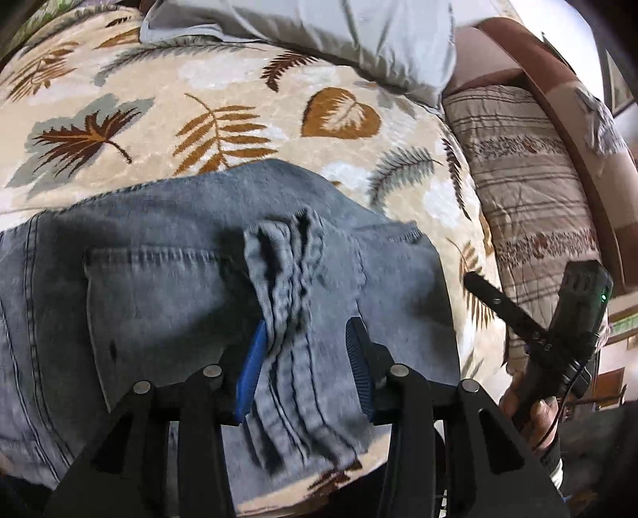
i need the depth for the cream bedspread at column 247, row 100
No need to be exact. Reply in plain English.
I'd estimate 23 cm.
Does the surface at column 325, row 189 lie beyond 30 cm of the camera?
No.
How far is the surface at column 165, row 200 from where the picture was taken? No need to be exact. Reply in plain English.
It's 13 cm away.
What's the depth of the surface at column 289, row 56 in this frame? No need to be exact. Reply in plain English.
The depth is 29 cm.
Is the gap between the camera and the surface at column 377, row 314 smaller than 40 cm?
Yes.
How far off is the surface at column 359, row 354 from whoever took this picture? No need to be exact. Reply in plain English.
About 9 cm from the camera.
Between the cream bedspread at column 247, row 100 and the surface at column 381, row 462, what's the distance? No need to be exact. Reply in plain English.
Straight line: 42 cm.
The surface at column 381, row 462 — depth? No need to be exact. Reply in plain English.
Maybe 18 cm.
